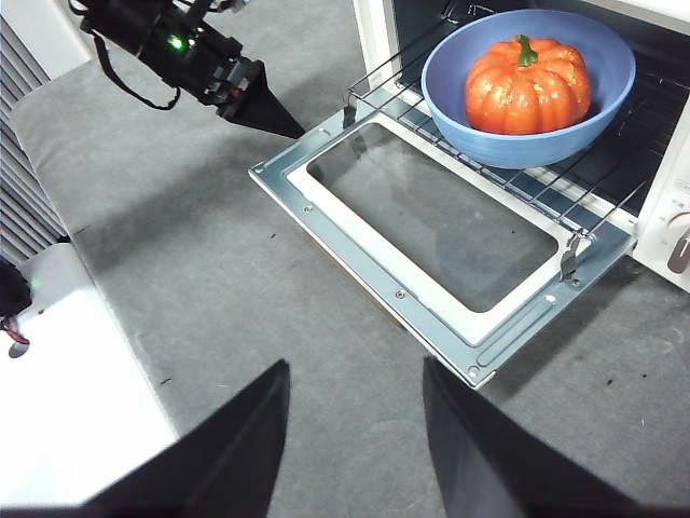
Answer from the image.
<question>Asked to hand over the right-hand one of the two as seen in the picture, which would you give, the orange pumpkin seen at (527,87) or the white block seen at (76,400)? Answer in JSON.</question>
<answer>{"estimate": "the orange pumpkin"}</answer>
<question>If this photo were rotated a quarter turn counterclockwise, would the white block seen at (76,400) end up below or above the orange pumpkin seen at (527,87)? Answer in JSON.</question>
<answer>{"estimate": "below"}</answer>
